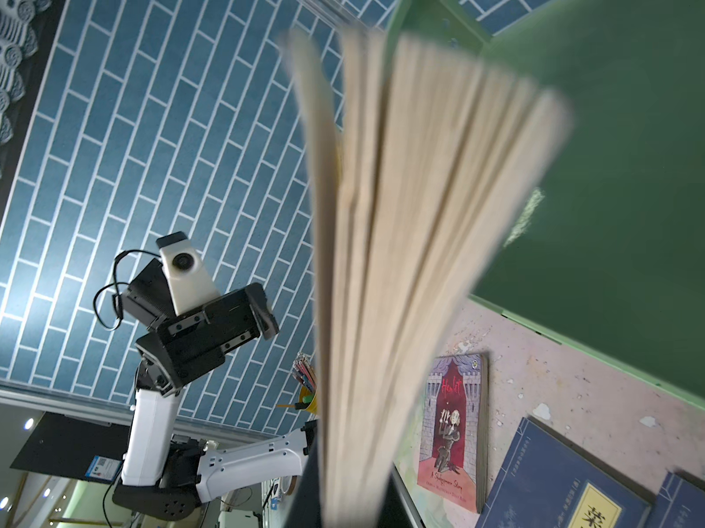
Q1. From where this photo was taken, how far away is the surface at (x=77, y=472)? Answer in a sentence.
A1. The distance between the lens and the surface at (x=77, y=472) is 731 millimetres.

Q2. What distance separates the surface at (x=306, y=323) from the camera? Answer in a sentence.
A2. The surface at (x=306, y=323) has a depth from the camera of 834 millimetres.

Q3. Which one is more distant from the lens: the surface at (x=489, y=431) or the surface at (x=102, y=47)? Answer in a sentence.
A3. Of the surface at (x=489, y=431) and the surface at (x=102, y=47), the one with the larger depth is the surface at (x=102, y=47).

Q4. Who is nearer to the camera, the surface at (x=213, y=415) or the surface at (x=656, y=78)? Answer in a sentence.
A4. Comparing the surface at (x=213, y=415) and the surface at (x=656, y=78), the smaller distance from the camera belongs to the surface at (x=656, y=78).

